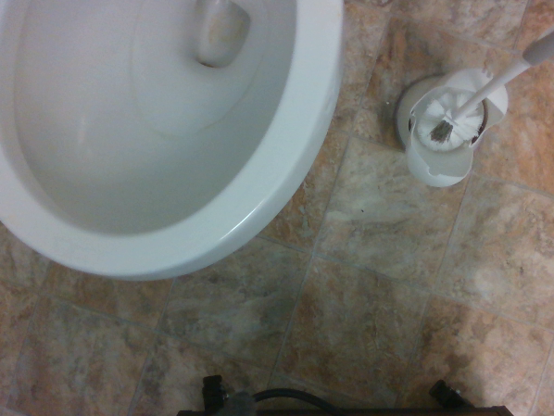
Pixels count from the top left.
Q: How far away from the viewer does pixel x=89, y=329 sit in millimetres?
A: ~908 mm
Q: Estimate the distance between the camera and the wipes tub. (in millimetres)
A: Not in this picture
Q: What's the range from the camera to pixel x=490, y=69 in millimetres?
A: ~884 mm
